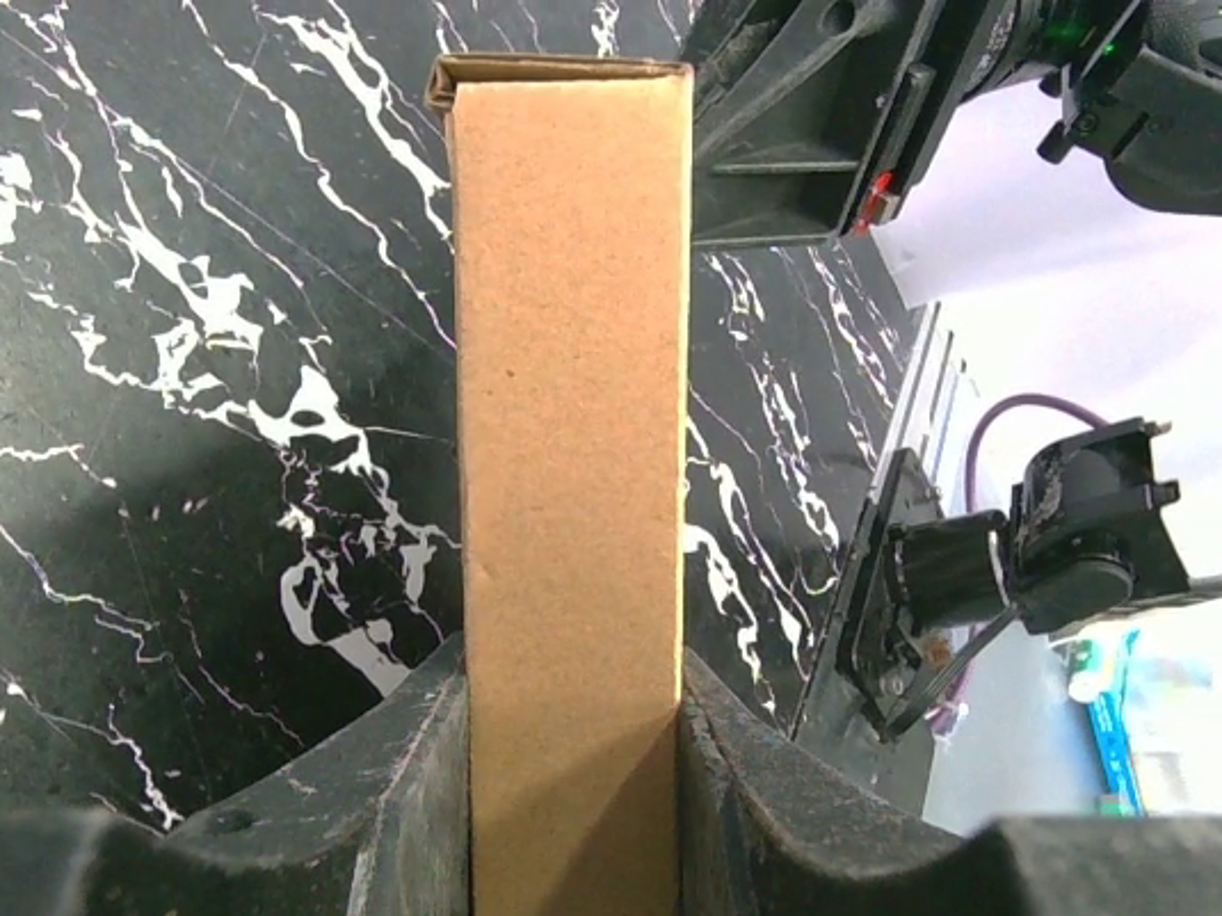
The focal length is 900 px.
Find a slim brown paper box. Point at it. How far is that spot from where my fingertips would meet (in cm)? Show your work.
Where the fingertips would meet: at (573, 668), depth ≈ 14.9 cm
Slim brown paper box: at (567, 147), depth ≈ 10.4 cm
Forward = object depth - fingertip depth = 10.4 - 14.9 = -4.5 cm
Right of the fingertips ≈ 0.0 cm
Down from the fingertips ≈ -6.7 cm
Total distance = sqrt(forward^2 + right^2 + down^2) = sqrt((-4.5)^2 + 0.0^2 + (-6.7)^2) = 8.1 cm
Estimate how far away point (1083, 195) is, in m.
0.61
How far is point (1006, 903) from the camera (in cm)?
3.8
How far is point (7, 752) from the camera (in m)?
0.17
